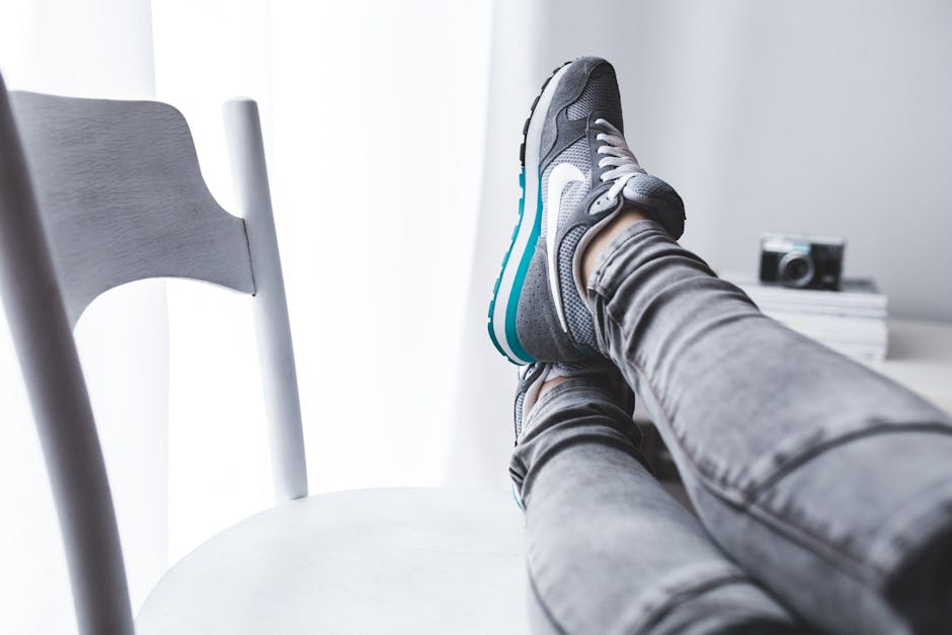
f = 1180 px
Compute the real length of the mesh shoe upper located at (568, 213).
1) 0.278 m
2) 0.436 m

1

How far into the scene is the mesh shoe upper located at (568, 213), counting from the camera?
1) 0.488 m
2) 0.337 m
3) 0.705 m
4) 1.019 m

4

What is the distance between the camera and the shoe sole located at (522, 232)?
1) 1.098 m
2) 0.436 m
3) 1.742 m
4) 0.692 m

1

